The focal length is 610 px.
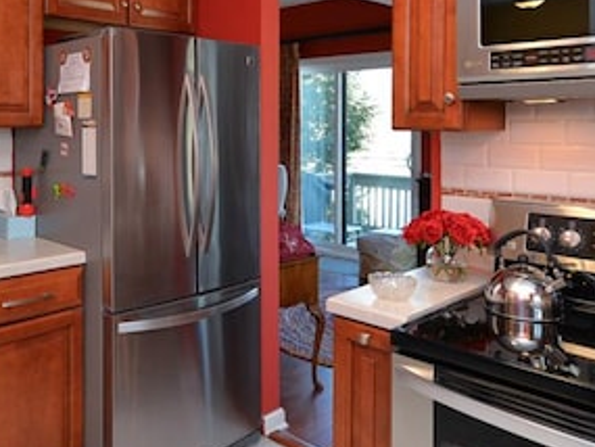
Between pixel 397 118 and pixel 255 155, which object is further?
pixel 255 155

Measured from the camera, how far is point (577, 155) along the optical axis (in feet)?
6.44

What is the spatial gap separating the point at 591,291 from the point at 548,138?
0.48 meters

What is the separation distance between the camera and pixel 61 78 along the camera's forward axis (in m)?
2.31

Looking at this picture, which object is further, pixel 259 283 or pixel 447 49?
pixel 259 283

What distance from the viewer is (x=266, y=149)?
2833mm

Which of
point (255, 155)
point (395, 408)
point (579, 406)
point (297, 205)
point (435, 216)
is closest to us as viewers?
point (579, 406)

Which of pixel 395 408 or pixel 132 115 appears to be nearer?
pixel 395 408

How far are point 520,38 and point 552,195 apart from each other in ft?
1.83

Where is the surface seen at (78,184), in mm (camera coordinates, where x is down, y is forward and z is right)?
(-152, 2283, -857)

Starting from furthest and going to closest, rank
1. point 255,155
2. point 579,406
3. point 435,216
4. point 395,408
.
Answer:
point 255,155 > point 435,216 > point 395,408 > point 579,406

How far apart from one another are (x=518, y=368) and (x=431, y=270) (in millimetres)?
714

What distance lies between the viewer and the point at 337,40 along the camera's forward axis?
19.4ft

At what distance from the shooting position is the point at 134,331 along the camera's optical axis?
226 cm

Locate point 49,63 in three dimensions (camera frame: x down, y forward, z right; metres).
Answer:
(-0.66, 2.38, -1.03)

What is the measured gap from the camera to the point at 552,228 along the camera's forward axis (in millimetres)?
1924

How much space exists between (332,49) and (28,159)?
3.97 metres

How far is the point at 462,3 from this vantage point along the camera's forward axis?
1759 millimetres

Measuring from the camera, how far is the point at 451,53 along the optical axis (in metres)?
1.86

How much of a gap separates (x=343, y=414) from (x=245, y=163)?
1.19m

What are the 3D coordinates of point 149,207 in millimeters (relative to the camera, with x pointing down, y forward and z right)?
(-63, 2251, -564)

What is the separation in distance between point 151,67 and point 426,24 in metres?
0.98

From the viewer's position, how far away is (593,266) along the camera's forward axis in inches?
72.8
